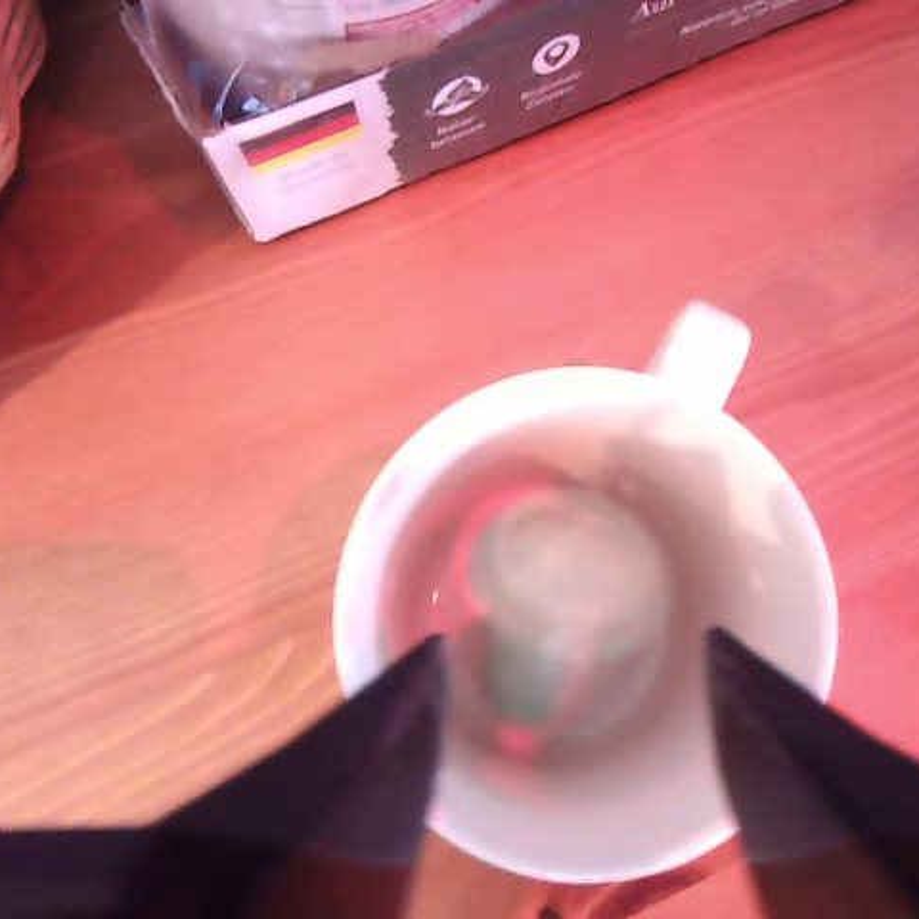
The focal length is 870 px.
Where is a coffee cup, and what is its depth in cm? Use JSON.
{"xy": [615, 795], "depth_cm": 15.1}
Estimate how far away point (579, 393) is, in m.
0.150
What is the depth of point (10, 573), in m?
0.212
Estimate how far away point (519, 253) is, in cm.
23.7
